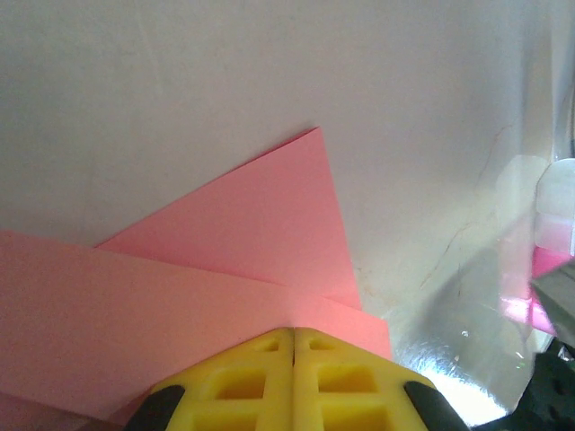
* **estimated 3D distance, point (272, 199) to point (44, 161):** 4.5 centimetres.
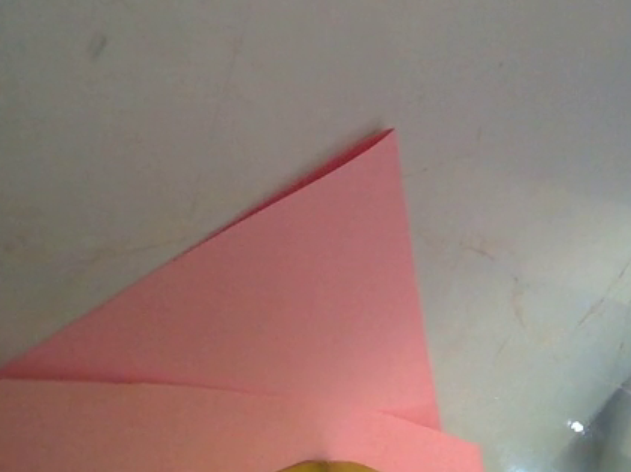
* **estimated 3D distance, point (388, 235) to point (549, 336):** 7.6 centimetres.
